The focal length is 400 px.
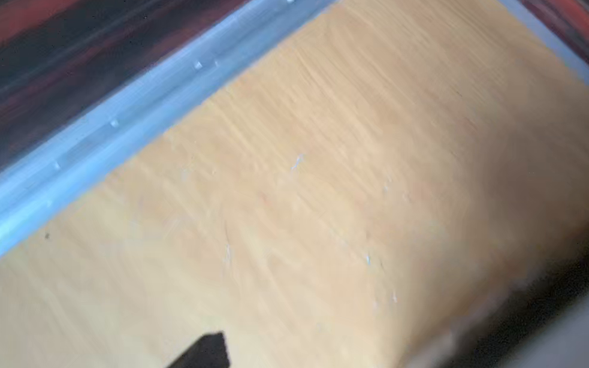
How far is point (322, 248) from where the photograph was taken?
0.366 m

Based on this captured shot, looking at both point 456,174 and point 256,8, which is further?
point 256,8

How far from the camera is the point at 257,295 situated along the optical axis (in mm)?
359

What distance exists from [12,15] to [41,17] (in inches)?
0.67

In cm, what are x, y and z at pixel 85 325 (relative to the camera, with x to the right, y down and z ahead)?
(-14.3, 9.1, 35.7)

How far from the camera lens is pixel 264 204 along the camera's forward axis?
37.3 centimetres

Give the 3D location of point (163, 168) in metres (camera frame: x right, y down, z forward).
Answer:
(-0.104, -0.015, 0.380)

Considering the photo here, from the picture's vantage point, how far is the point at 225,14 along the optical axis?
1.405ft

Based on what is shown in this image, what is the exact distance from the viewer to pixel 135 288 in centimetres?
36.2

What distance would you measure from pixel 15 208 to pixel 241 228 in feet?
0.546

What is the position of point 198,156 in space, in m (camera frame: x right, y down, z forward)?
(-0.078, -0.025, 0.383)

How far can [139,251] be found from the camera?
36.7 cm

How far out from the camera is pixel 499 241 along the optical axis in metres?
0.364

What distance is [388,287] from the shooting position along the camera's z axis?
358 millimetres

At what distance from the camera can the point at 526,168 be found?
0.378 metres

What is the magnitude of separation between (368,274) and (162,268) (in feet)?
0.537

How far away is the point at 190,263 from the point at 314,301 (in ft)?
0.338

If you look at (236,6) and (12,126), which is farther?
(236,6)

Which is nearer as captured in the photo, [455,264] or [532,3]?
[455,264]

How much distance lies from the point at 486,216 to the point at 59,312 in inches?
13.81

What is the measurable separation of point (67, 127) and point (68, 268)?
11.4 cm
